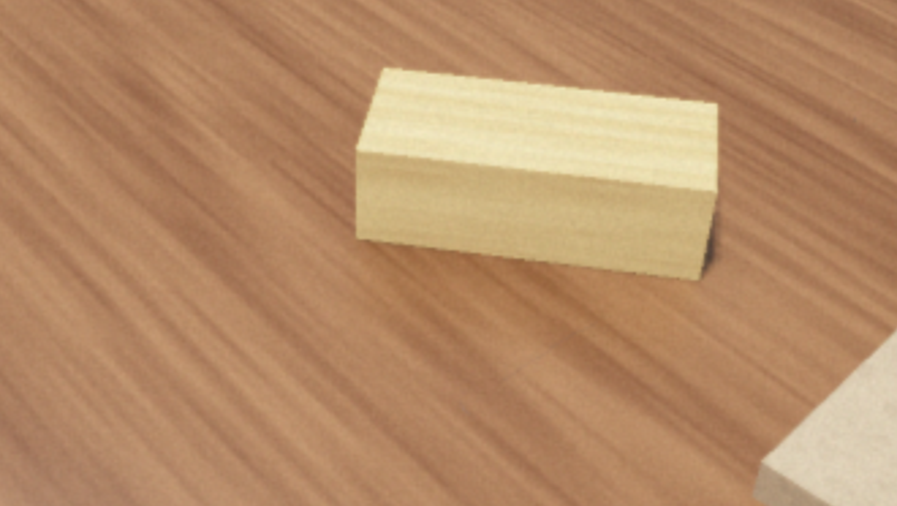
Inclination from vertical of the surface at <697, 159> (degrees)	90°
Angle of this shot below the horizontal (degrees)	40°
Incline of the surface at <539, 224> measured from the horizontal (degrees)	90°
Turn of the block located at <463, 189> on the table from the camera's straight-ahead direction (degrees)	83°
